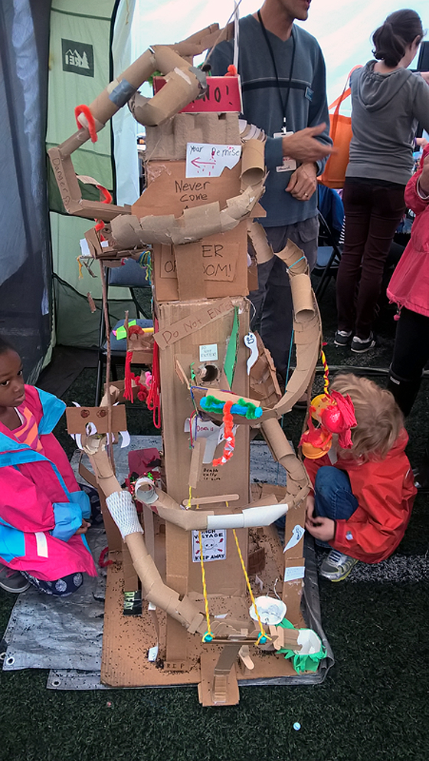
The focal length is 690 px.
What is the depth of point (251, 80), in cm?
229.4
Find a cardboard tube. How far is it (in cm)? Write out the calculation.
Position in the image: (185, 223)
Edge pixels: (114, 238), (257, 201)
Size in pixels = sqrt((257 - 114)**2 + (238 - 201)**2) = 148 px
Actual size ~ 31.4 cm
Distance = focal length * actual size / size in pixels = 690 * 31.4 / 148 = 146.4 cm
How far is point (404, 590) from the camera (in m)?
2.188
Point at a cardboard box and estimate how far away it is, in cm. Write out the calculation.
Position in the image: (181, 450)
Edge pixels: (198, 303), (209, 592)
Size in pixels = sqrt((209 - 198)**2 + (592 - 303)**2) = 289 px
Actual size ~ 73.4 cm
Distance = focal length * actual size / size in pixels = 690 * 73.4 / 289 = 175.2 cm
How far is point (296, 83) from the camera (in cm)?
233.7
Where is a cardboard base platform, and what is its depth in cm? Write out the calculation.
Position in the image: (145, 637)
Edge pixels: (102, 657), (298, 611)
Size in pixels = sqrt((298 - 102)**2 + (657 - 611)**2) = 201 px
Actual size ~ 56.9 cm
Distance = focal length * actual size / size in pixels = 690 * 56.9 / 201 = 195.3 cm
